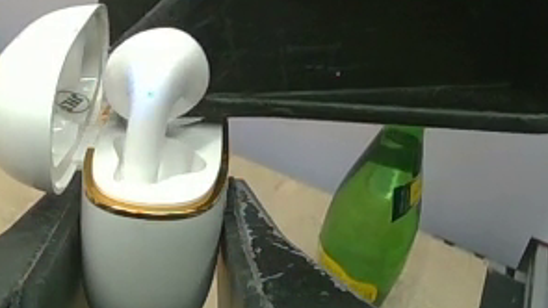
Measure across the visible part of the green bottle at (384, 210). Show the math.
Physical span ≈ 6.1 cm
Edges: (337, 191), (416, 223)
Span in the image = √((416 − 337)² + (223 − 191)²) = 85 px
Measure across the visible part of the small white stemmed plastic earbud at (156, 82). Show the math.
Physical span ≈ 2.4 cm
Edges: (156, 28), (156, 180)
Span in the image = 180 − 28 = 152 px
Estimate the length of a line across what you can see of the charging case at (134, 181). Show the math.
Physical span ≈ 5.1 cm
Edges: (34, 23), (206, 294)
Span in the image = √((206 − 34)² + (294 − 23)²) = 321 px
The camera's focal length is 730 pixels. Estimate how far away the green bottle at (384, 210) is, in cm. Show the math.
Depth = focal length × physical span ÷ span in the image = 730 × 6.1 ÷ 85 = 52.4 cm
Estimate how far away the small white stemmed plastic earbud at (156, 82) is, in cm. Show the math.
Depth = focal length × physical span ÷ span in the image = 730 × 2.4 ÷ 152 = 11.5 cm
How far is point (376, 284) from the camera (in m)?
0.543
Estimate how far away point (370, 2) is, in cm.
12.5
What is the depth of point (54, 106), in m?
0.106
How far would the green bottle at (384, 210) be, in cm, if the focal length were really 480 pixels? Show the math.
Depth = focal length × physical span ÷ span in the image = 480 × 6.1 ÷ 85 = 34.4 cm
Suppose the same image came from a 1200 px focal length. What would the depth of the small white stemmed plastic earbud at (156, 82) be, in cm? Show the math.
Depth = focal length × physical span ÷ span in the image = 1200 × 2.4 ÷ 152 = 18.9 cm
